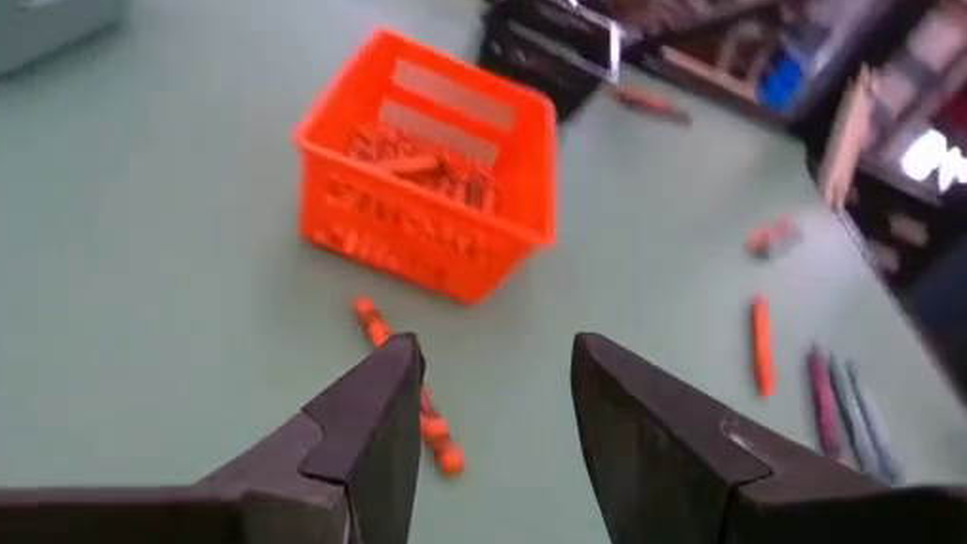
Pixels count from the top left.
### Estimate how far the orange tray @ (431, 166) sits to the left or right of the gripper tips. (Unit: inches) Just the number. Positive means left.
0.7

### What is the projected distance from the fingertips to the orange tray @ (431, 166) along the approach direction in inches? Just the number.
11.6

